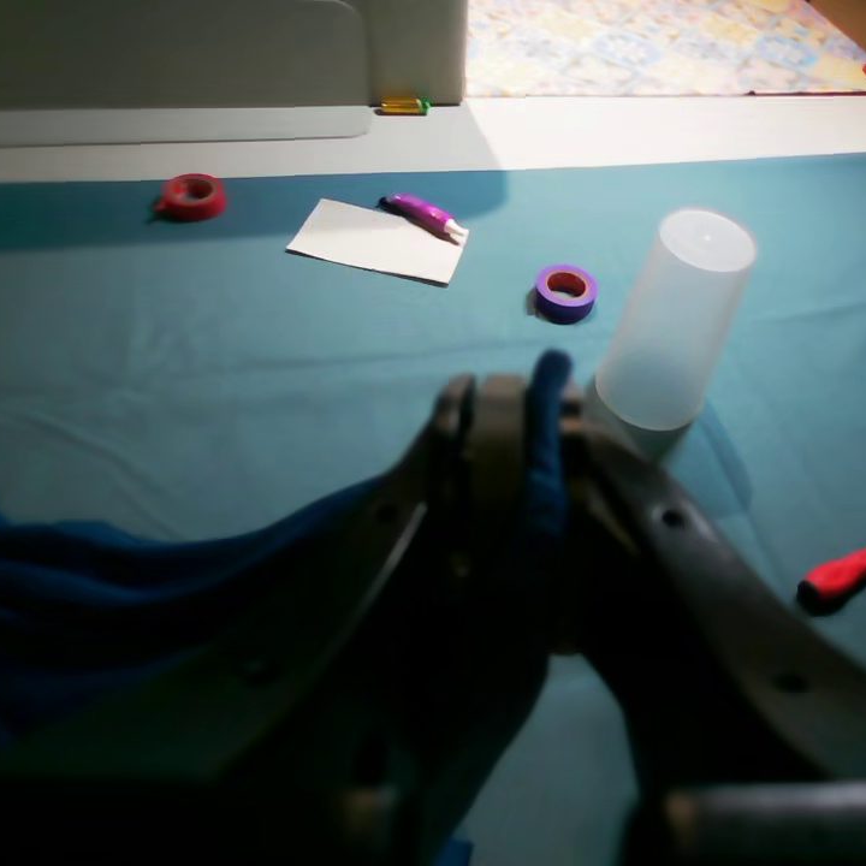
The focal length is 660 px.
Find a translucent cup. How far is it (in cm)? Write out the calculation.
Location: (688, 290)
Endpoints: (634, 424), (723, 215)
Span in pixels = sqrt((723 - 634)**2 + (424 - 215)**2) = 227 px
Actual span ~ 14.6 cm
Distance = focal length * actual span / span in pixels = 660 * 14.6 / 227 = 42.4 cm
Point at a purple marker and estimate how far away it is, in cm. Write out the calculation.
Location: (410, 206)
Endpoints: (391, 195), (465, 237)
Span in pixels = sqrt((465 - 391)**2 + (237 - 195)**2) = 85 px
Actual span ~ 7.7 cm
Distance = focal length * actual span / span in pixels = 660 * 7.7 / 85 = 59.8 cm
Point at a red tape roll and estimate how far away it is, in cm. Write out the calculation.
Location: (191, 202)
Endpoints: (160, 197), (225, 197)
Span in pixels = 225 - 160 = 65 px
Actual span ~ 5.0 cm
Distance = focal length * actual span / span in pixels = 660 * 5.0 / 65 = 50.8 cm
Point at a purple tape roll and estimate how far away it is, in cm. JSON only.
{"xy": [565, 284], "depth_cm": 53.9}
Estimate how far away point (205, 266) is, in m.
0.505
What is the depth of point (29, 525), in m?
0.362
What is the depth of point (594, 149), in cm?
68.5
